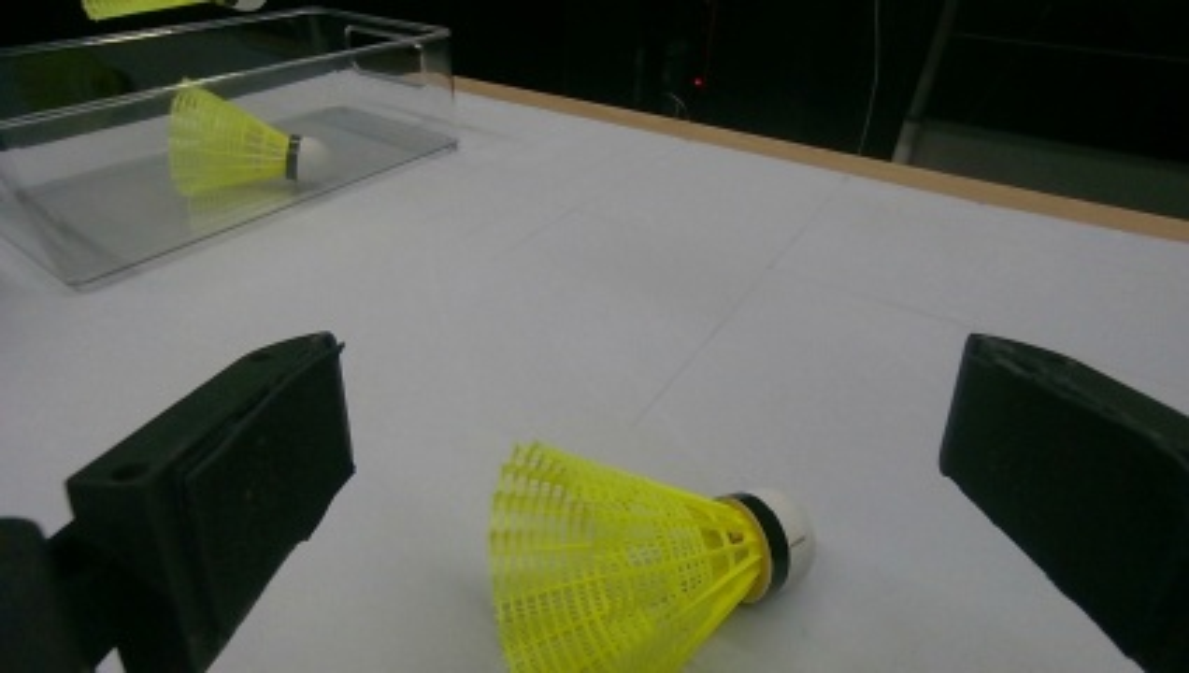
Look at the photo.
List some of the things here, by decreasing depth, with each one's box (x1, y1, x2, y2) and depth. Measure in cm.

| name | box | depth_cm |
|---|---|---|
| yellow shuttlecock | [168, 84, 328, 196] | 29.8 |
| clear plastic box | [0, 8, 457, 289] | 27.0 |
| yellow shuttlecock | [488, 443, 816, 673] | 15.9 |

